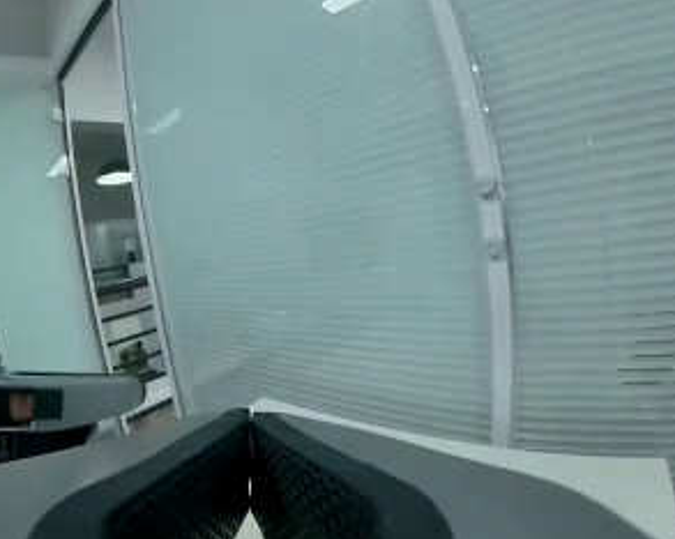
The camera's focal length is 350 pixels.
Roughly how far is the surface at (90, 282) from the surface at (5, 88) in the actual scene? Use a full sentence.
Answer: Measured in 3D, the distance from the surface at (90, 282) to the surface at (5, 88) is 123.4 cm.
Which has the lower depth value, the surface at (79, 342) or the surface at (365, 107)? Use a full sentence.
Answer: Between the surface at (79, 342) and the surface at (365, 107), the one that comes first in depth is the surface at (365, 107).
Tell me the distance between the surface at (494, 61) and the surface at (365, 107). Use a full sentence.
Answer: The distance of the surface at (494, 61) from the surface at (365, 107) is about 24.8 cm.
